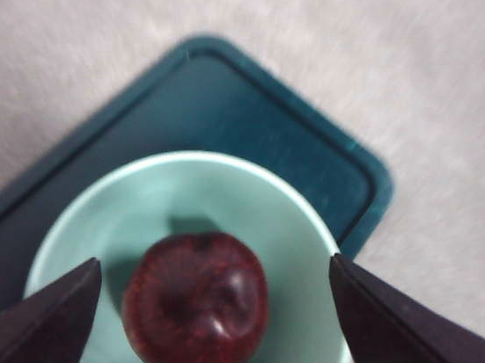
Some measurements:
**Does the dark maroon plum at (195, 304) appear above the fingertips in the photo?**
no

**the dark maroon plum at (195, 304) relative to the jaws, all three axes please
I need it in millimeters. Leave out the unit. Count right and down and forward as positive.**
(-9, 27, 16)

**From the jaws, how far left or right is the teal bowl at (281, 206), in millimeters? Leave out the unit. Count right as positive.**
28

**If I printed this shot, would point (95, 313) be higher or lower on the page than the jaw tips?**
lower

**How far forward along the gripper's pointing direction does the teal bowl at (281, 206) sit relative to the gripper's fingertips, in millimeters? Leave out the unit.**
58

